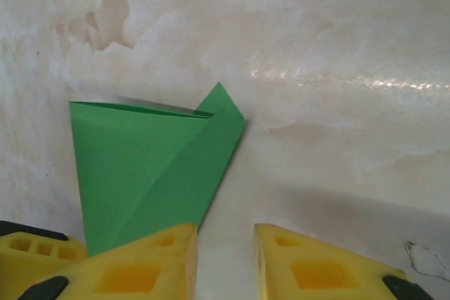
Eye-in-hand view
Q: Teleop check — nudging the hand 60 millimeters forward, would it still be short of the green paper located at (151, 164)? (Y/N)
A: N
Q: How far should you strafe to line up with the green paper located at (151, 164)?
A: Left: 29 millimeters
